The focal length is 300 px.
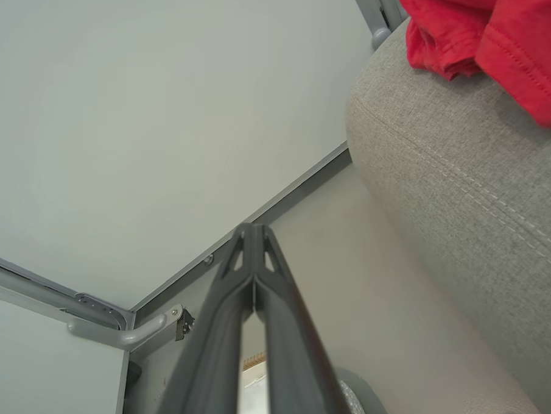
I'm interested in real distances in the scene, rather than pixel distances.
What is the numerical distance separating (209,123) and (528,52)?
20.94 inches

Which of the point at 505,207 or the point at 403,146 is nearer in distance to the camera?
the point at 505,207

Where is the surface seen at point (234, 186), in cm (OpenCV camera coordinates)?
(-9.8, -4.9, 71.1)

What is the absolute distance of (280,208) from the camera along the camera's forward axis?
0.843m

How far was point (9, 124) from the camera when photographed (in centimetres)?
50.1

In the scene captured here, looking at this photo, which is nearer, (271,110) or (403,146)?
(403,146)

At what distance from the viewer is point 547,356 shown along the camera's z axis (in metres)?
0.180

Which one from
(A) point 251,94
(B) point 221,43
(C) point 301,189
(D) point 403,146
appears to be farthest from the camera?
(C) point 301,189

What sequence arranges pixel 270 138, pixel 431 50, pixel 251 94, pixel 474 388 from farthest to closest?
pixel 270 138 > pixel 251 94 > pixel 474 388 > pixel 431 50

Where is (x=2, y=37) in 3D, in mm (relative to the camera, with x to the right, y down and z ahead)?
(-447, -280, 426)

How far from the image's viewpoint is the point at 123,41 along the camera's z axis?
1.595ft

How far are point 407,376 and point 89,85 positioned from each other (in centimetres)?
71.6

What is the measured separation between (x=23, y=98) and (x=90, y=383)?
0.628 metres

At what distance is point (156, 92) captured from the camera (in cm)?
54.8

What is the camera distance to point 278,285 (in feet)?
0.254

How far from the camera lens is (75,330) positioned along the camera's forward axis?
0.666m

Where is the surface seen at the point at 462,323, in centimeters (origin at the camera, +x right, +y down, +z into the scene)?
(26.9, 16.8, 45.3)

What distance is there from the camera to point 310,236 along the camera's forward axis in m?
0.720

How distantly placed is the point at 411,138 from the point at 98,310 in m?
0.913

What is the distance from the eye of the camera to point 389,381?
464 mm

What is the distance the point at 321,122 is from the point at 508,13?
51.8cm

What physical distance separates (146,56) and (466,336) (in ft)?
2.229
